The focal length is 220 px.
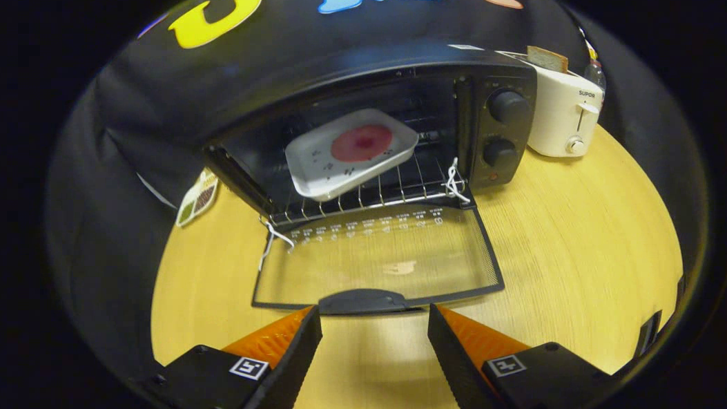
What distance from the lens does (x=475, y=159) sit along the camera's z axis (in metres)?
0.198

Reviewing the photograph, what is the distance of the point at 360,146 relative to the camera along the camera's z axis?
0.262 m

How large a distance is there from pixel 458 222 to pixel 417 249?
6.3 cm

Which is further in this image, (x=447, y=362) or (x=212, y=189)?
(x=212, y=189)

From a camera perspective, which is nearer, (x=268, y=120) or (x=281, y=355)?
(x=281, y=355)

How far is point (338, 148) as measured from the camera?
0.273 m

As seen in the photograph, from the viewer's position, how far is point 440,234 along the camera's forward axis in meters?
0.239

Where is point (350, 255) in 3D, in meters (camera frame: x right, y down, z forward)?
(-0.016, 0.066, 0.249)

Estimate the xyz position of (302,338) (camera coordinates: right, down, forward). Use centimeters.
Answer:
(-3.5, 8.1, 9.6)

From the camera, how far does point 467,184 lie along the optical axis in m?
0.225

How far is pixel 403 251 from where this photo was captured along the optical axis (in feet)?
0.774

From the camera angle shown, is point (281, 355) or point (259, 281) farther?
point (259, 281)

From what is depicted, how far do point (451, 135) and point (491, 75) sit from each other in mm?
87

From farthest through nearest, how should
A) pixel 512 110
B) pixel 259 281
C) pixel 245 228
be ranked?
pixel 245 228
pixel 259 281
pixel 512 110

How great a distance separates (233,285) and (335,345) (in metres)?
0.179

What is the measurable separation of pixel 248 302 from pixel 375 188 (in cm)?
23.3

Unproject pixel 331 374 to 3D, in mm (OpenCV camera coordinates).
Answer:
(-35, 184, 149)

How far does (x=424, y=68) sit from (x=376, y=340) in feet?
0.866

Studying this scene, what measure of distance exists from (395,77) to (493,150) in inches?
4.77

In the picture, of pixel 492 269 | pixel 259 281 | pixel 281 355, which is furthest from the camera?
pixel 259 281

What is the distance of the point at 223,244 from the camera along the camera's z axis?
1.045 feet

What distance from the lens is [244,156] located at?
22.1 cm

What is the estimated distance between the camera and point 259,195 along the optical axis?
246 millimetres
